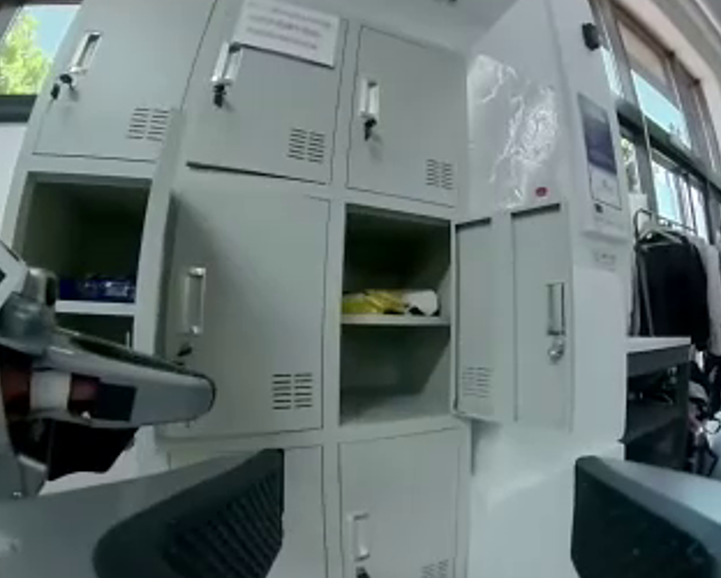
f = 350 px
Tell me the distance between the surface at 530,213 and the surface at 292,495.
It comes to 67.2 centimetres.

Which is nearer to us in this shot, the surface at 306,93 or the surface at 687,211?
That would be the surface at 306,93.

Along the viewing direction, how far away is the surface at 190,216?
Maybe 56.6 centimetres.

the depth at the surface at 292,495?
The surface at 292,495 sits about 56.9 centimetres away.

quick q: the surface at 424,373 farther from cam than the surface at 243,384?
Yes.

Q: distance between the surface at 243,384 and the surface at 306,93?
Roughly 55.2 centimetres.

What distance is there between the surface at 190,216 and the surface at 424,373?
I'd say 66.9 centimetres.

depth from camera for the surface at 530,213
Looks like 59.4 centimetres.

